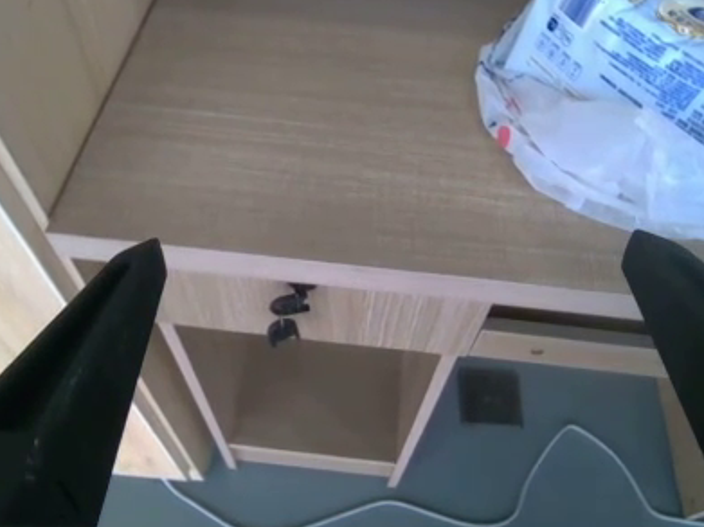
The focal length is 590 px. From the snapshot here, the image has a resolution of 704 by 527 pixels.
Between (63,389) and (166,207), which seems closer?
(63,389)

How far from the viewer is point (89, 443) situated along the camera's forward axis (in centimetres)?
9.1

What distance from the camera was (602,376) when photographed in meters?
1.128

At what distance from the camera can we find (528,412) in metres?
1.073

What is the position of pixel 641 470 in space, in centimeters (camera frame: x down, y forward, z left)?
(36.5, 102.4, -51.2)

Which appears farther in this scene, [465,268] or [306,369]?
[306,369]

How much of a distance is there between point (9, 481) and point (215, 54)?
0.485m

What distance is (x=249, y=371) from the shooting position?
3.086ft

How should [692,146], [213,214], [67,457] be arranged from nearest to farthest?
[67,457] → [692,146] → [213,214]

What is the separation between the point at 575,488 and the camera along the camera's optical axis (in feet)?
3.284

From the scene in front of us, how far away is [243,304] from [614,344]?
307mm

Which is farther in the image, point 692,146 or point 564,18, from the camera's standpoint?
point 564,18

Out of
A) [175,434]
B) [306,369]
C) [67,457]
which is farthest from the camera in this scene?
[306,369]

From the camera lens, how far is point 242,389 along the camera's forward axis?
92.2 centimetres

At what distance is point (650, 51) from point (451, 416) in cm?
78.8

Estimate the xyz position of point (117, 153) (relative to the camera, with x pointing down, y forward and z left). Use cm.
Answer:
(-8.1, 43.6, 17.2)

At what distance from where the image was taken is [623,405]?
1.092 m

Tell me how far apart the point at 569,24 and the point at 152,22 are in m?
0.350

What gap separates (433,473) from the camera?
0.998m

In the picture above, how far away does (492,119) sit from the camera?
1.525ft

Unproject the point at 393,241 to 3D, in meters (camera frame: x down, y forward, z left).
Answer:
(-0.013, 0.405, -0.030)

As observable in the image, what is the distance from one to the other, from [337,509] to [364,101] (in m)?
0.716
